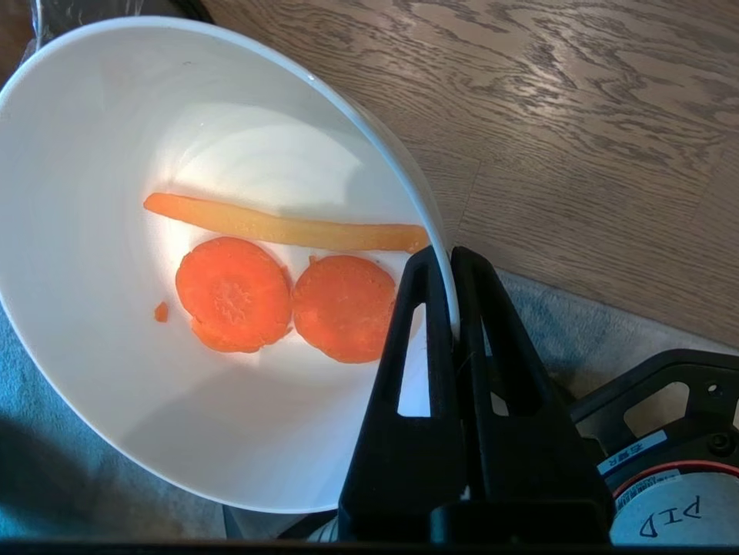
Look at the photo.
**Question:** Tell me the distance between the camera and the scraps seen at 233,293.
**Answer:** 15.0 cm

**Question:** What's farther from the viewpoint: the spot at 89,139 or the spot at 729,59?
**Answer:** the spot at 729,59

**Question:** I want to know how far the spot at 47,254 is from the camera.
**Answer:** 13.2 cm

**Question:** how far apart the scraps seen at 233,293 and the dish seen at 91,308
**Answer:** 3.8 cm

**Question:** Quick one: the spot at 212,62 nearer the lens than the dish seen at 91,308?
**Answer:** yep

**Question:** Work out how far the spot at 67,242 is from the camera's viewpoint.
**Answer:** 13.6 cm

